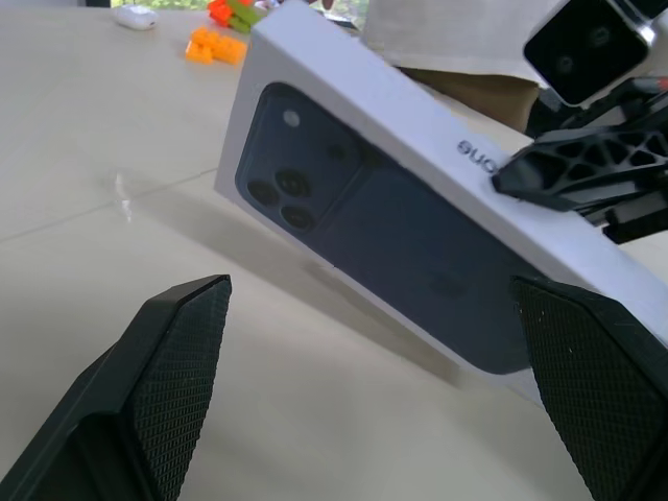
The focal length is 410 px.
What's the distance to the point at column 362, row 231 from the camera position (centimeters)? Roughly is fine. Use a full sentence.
Seen from the camera, the point at column 362, row 231 lies at a depth of 18 cm.
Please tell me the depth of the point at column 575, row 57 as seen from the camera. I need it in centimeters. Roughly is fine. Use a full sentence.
In camera coordinates, the point at column 575, row 57 has a depth of 18 cm.
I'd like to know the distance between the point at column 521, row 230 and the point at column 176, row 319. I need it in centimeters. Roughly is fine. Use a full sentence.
As the crow flies, the point at column 521, row 230 to the point at column 176, row 319 is 12 cm.
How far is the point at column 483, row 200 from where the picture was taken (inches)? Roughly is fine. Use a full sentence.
In camera coordinates, the point at column 483, row 200 has a depth of 6 in.
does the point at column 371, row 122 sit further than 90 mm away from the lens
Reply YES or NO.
YES
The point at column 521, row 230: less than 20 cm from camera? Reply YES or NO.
YES
